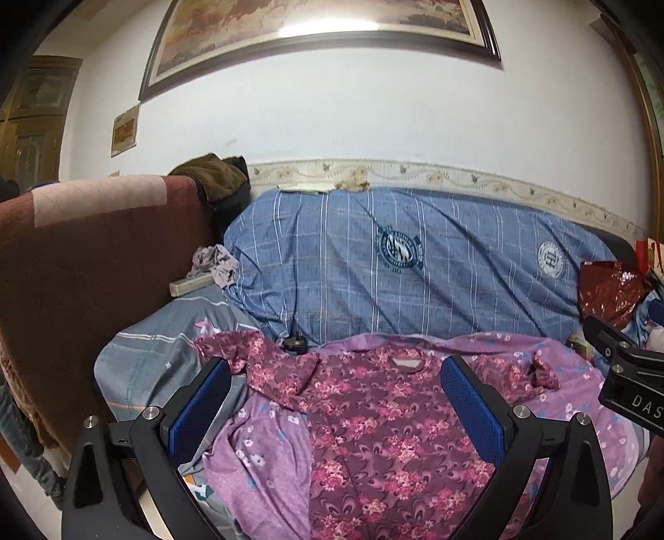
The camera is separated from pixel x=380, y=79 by 919 mm.
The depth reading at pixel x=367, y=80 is 929 mm.
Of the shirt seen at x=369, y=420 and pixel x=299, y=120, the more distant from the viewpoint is pixel x=299, y=120.
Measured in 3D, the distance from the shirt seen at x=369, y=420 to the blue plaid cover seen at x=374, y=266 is 468 mm.
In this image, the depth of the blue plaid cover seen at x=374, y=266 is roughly 801 mm.
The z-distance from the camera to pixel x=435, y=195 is 894 mm.
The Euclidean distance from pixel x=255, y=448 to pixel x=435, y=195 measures 974 mm.
